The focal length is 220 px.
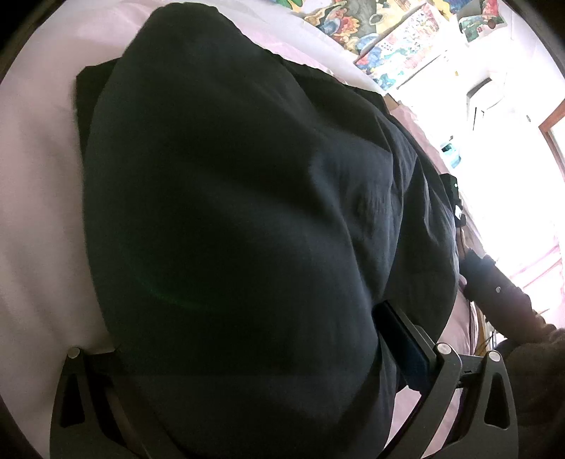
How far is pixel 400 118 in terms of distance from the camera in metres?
0.572

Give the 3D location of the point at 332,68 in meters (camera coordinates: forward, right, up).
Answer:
(0.479, 0.144, 0.495)

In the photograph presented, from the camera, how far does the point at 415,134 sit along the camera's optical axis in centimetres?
56.2

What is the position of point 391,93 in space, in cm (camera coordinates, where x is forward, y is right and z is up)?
(67.1, 45.3, 60.1)

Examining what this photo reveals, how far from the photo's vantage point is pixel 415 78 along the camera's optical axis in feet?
1.952

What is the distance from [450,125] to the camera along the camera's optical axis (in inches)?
42.55

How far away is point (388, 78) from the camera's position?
573 mm

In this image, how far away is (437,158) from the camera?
1.812ft

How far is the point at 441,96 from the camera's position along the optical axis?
0.777m

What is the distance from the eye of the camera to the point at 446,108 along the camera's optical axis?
908 millimetres

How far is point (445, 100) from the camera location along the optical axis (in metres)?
0.820
